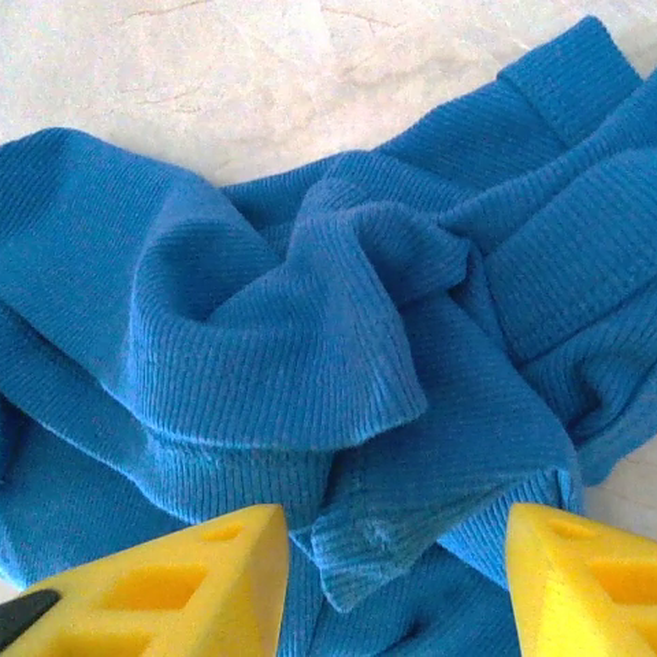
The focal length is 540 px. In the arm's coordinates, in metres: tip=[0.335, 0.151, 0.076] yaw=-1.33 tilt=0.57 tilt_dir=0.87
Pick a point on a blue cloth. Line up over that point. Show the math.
Blue cloth: pixel (424, 331)
Where the gripper would land: (412, 515)
Error right in the image ≈ -0.002 m
Error up in the image ≈ 0.034 m
Image right, in the arm's axes = (cos(yaw), sin(yaw)) = (cos(-1.33), sin(-1.33)) = (0.238, -0.971)
Image up, in the arm's axes = (-sin(yaw), cos(yaw)) = (0.971, 0.238)
Move = error right · image right + error up · image up = -0.002 · (0.238, -0.971) + 0.034 · (0.971, 0.238) = (0.033, 0.010) m
Goal = tip + move = (0.335, 0.151) + (0.033, 0.010) = (0.368, 0.161) m
Length of the move = √(0.033² + 0.010²) = 0.034 m
Lined up before moving (within 0.02 m)? 0.034 ≥ 0.02, so no
